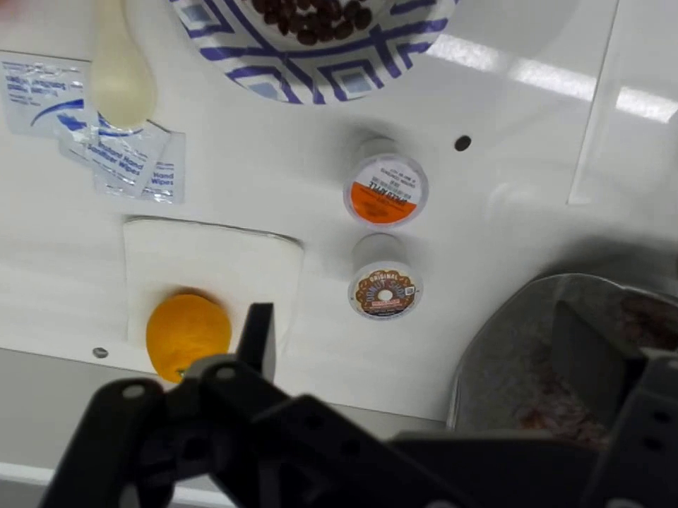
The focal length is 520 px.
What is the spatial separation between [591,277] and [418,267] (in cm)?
11.5

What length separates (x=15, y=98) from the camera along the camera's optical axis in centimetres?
30.9

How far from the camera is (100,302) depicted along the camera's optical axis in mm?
399

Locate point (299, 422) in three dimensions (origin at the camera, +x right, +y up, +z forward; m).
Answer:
(-0.007, -0.030, 0.090)

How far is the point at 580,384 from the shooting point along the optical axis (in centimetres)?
14.6

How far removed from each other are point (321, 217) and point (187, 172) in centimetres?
9.6

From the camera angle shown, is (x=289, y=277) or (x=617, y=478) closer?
(x=617, y=478)

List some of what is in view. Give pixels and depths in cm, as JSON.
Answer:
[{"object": "orange-lidded pod", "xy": [384, 194], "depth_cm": 30.4}, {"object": "brown-lidded pod", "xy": [386, 292], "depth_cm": 34.2}]

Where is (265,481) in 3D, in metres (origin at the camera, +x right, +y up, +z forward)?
(-0.014, -0.043, 0.097)

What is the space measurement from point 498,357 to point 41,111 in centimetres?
34.5

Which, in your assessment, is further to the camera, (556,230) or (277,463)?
(556,230)

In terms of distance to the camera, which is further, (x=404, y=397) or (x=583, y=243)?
(x=404, y=397)

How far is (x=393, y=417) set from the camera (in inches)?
19.20

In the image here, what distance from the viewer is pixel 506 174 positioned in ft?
1.150

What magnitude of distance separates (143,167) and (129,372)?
0.650 ft

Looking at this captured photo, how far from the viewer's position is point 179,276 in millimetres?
386

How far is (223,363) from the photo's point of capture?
0.379 feet

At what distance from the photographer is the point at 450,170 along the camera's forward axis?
0.347 metres
